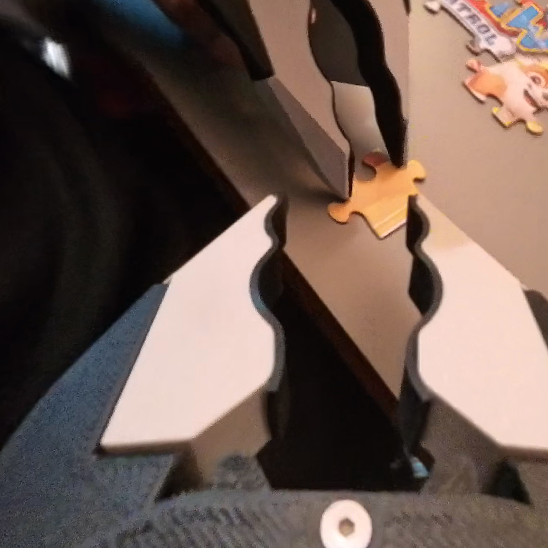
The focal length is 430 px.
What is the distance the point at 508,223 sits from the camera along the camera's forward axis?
189 millimetres

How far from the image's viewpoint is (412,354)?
0.076 meters

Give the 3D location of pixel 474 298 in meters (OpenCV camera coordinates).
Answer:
(0.043, 0.005, 0.083)

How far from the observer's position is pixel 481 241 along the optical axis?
186 mm

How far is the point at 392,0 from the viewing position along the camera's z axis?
16.3cm

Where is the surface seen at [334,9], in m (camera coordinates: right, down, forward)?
(0.029, -0.120, 0.178)

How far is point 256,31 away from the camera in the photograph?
0.143m

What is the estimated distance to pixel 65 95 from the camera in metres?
0.229

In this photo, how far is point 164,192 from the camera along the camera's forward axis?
0.230m

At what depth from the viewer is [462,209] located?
0.630 ft

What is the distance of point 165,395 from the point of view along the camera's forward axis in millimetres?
76

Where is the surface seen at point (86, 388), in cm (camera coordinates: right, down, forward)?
(-2.9, 1.8, 7.9)
